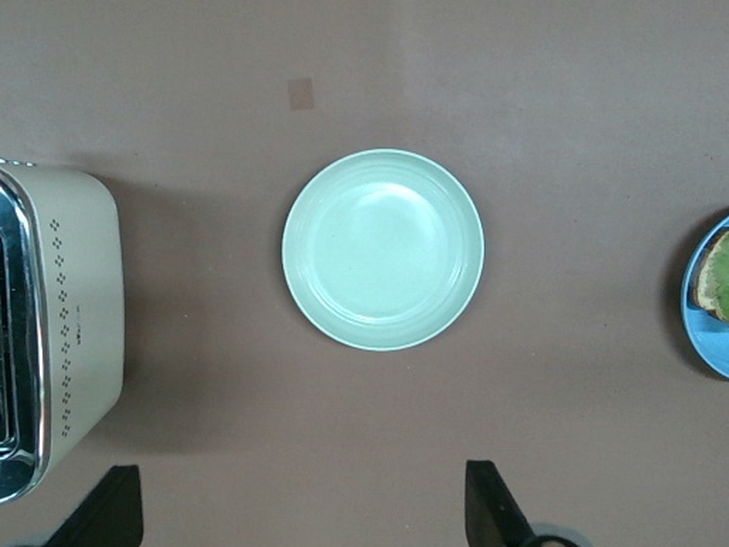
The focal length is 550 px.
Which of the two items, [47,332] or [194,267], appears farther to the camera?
[194,267]

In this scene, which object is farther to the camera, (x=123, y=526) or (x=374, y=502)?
(x=374, y=502)

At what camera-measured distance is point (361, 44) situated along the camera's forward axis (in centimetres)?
53.3

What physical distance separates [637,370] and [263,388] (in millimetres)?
405

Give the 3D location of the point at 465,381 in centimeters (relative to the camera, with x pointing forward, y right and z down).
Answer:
(59.1, 10.7, 11.5)

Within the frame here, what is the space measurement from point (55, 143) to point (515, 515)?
548mm

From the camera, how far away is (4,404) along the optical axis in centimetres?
36.9

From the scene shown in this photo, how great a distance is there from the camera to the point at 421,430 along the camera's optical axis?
59.4cm

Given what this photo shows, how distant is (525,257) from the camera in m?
0.579

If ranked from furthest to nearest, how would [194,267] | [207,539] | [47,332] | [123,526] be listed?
[207,539], [194,267], [47,332], [123,526]

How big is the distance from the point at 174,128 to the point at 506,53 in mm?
336

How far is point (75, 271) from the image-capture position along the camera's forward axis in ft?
1.367

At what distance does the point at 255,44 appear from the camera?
524 millimetres

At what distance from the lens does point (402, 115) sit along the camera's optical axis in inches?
21.52

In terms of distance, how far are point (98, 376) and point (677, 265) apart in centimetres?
58.7

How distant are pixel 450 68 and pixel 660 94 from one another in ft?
0.720

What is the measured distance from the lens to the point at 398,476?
1.965ft

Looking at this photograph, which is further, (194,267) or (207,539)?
(207,539)

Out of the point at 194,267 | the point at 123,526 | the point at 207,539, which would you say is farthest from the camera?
the point at 207,539

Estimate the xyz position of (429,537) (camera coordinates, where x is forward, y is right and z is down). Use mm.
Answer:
(613, 72, 293)

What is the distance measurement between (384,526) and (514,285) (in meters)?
0.299

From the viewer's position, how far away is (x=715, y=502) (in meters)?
0.639

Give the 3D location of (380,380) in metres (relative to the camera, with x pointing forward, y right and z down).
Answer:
(0.582, 0.016, 0.113)
